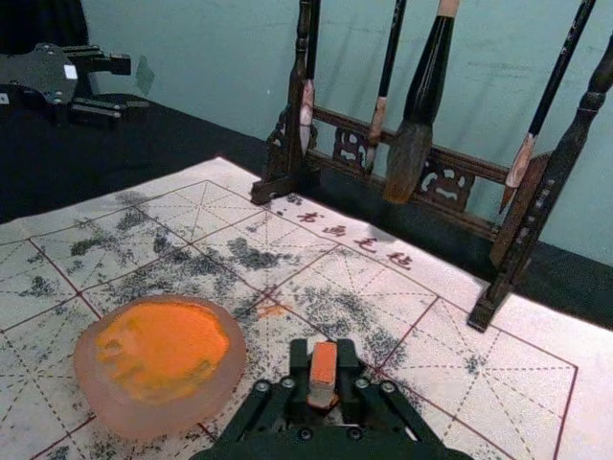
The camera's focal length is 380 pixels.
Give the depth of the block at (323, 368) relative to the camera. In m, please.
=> 0.153 m
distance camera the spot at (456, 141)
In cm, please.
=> 42.0 cm
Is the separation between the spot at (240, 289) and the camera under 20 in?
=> yes
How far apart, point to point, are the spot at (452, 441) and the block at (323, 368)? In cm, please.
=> 10.8 cm
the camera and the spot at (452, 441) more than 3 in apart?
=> yes
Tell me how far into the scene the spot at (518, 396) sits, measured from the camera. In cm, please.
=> 23.4 cm
